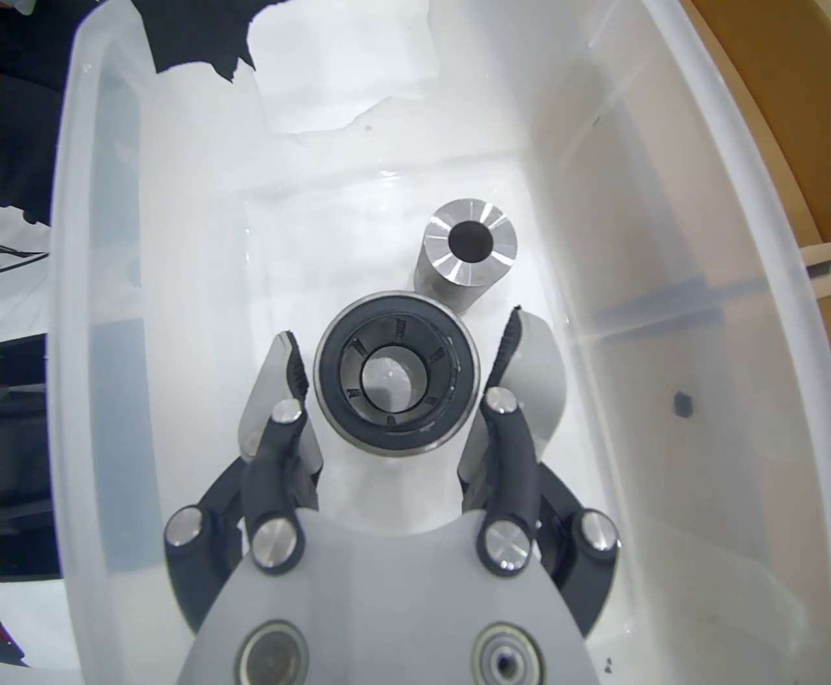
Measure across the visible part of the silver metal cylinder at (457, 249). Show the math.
True size ≈ 3.6 cm
Opposite edges: (424, 233), (505, 273)
Apparent size = √((505 − 424)² + (273 − 233)²) = 90 px
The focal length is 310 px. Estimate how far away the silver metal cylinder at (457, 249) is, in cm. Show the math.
Distance = focal length × true size / apparent size = 310 × 3.6 / 90 = 12.4 cm
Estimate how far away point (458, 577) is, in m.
0.052
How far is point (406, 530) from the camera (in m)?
0.150
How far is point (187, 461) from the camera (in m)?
0.152
